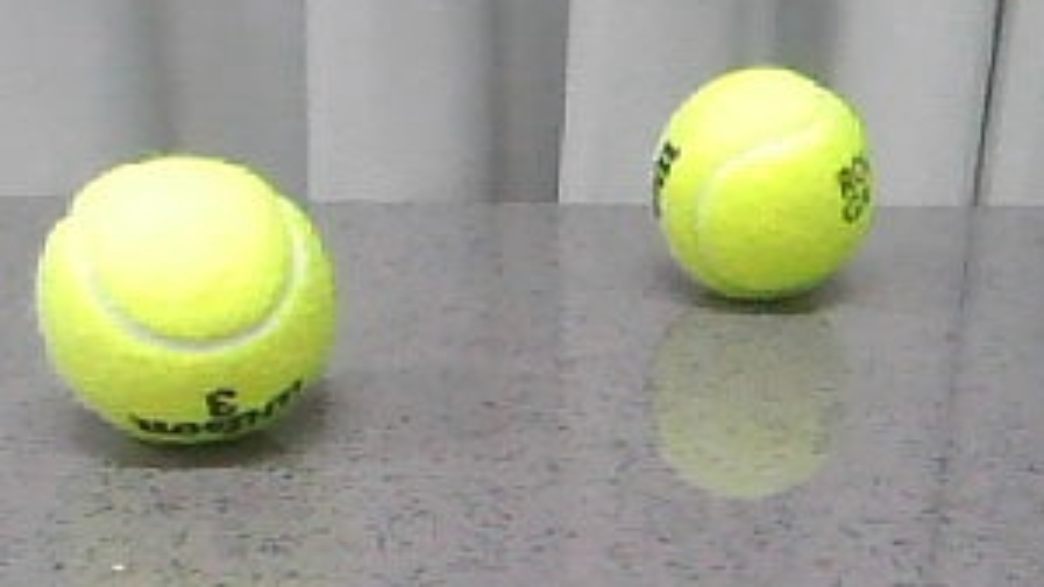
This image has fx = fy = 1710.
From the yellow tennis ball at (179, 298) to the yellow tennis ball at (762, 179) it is 7 inches.
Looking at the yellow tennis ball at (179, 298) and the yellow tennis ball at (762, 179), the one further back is the yellow tennis ball at (762, 179).
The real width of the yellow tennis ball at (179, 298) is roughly 3 inches.
